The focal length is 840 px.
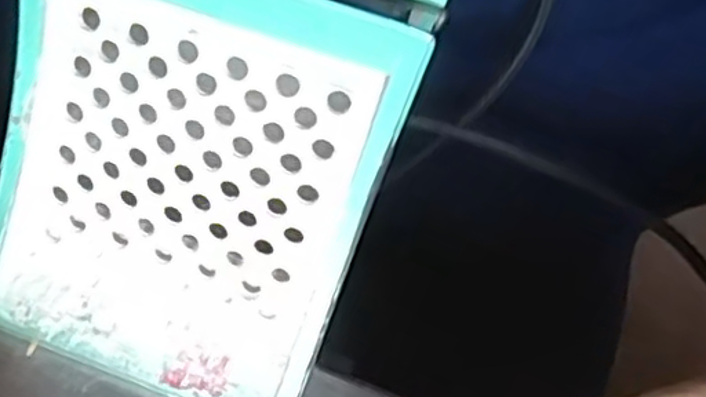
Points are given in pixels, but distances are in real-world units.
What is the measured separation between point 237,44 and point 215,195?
0.104ft

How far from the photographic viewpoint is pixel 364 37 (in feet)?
0.462

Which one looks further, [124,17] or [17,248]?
[17,248]

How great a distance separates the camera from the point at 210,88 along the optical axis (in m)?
0.157

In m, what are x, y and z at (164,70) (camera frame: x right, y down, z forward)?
(-0.036, -0.024, 0.157)

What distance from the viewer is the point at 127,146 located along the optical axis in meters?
0.165

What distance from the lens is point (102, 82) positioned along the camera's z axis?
0.523ft

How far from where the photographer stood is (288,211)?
0.545ft

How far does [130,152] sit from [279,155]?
1.21 inches

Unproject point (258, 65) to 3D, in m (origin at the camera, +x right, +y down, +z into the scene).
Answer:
(-0.018, -0.025, 0.154)

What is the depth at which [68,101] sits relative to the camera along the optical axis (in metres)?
0.162

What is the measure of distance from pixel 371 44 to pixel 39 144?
0.240 feet

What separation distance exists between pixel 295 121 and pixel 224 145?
0.015 metres

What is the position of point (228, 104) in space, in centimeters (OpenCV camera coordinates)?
(-2.4, -1.8, 15.8)

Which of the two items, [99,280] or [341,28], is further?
[99,280]

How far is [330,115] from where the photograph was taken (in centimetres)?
15.6

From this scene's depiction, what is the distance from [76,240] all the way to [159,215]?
2.1 centimetres

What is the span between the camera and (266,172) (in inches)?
6.43

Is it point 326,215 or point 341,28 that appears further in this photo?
point 326,215

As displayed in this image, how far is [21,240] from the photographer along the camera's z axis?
0.176 meters

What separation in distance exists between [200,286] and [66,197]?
3.4cm
